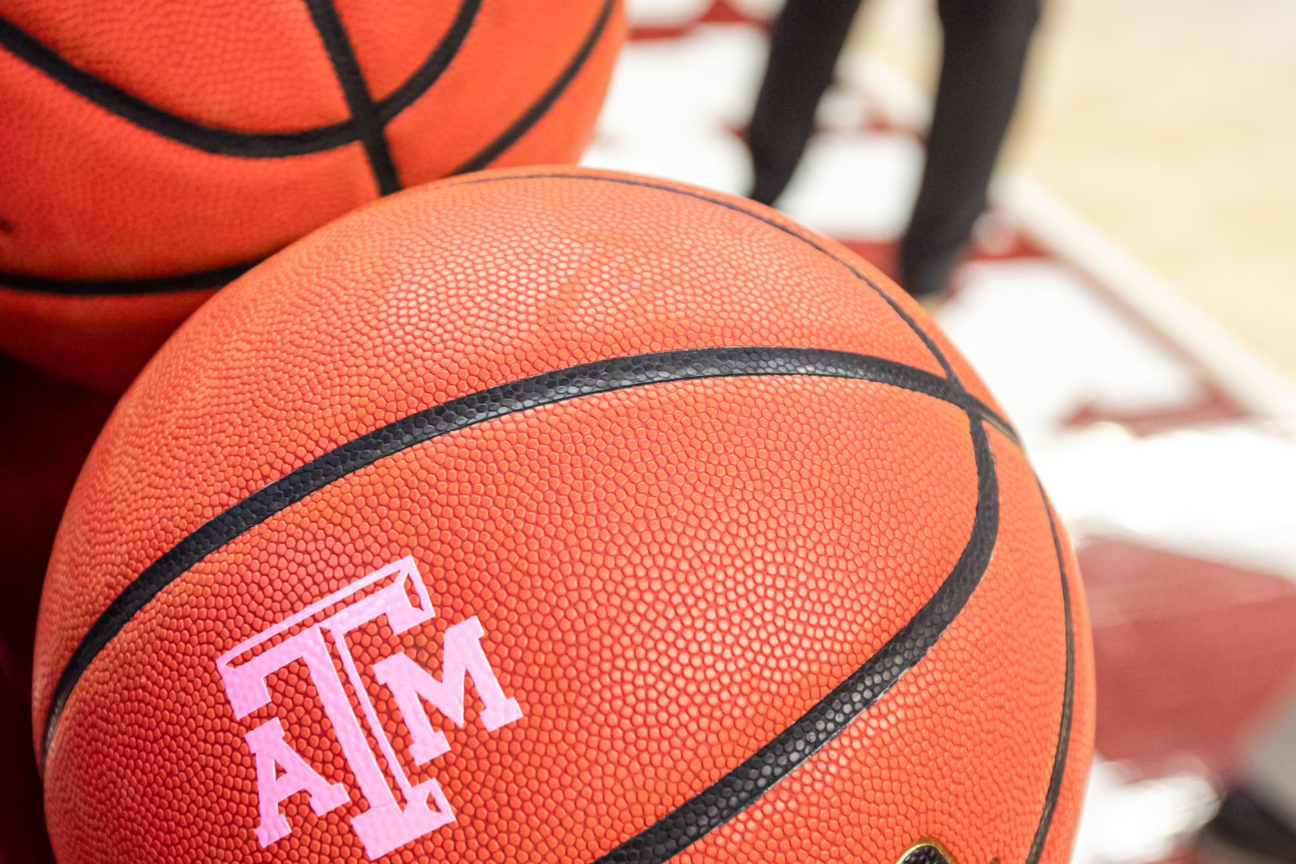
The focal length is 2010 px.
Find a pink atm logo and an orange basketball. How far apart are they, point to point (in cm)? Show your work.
Pink atm logo: pixel (360, 709), depth ≈ 43.4 cm
Orange basketball: pixel (560, 696), depth ≈ 42.9 cm
Gap in the image plane ≈ 4.3 cm
Depth gap = 43.4 - 42.9 = 0.5 cm
Straight-line distance = √(gap in the image plane² + depth gap²) = √(4.3² + 0.5²) = 4.3 cm
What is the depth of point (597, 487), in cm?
44.2
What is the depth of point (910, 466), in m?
0.460
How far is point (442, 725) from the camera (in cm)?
43.1
